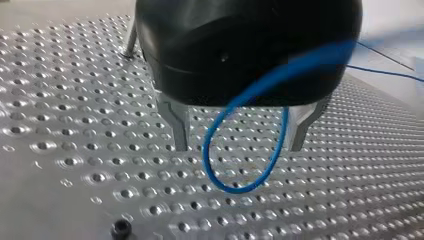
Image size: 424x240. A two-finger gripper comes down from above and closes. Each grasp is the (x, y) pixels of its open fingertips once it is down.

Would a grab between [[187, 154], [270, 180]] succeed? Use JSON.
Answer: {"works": true}

